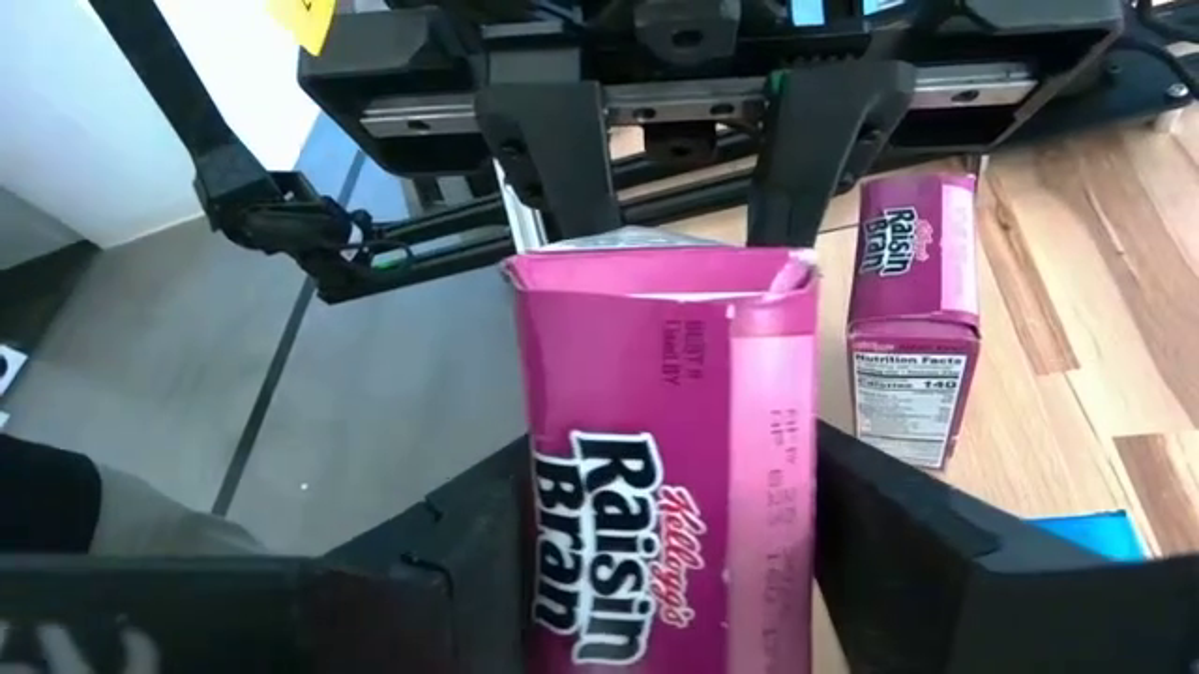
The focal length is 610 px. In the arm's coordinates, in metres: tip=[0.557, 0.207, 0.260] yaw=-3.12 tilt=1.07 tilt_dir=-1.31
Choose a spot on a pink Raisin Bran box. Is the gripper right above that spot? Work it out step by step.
Pink Raisin Bran box: at (667, 330)
Spot straight below the gripper: (670, 441)
Gap right in the picture ≈ 0.012 m
Gap up in the picture ≈ -0.006 m, ignoring height (the point only appears above the landing spot because of the viewpoint)
Picture right, in the arm's axes = (cos(yaw), sin(yaw)) = (cos(-3.12), sin(-3.12)) = (-1.000, -0.022)
Picture up, in the arm's axes = (-sin(yaw), cos(yaw)) = (0.022, -1.000)
Move = gap right × picture right + gap up × picture up = 0.012 × (-1.000, -0.022) + (-0.006) × (0.022, -1.000) = (-0.012, 0.006) m
New position = tip + move = (0.557, 0.207) + (-0.012, 0.006) = (0.545, 0.213) m
Length of the move = √((-0.012)² + 0.006²) = 0.013 m
Lined up (within 0.02 m)? 0.013 < 0.02, so yes
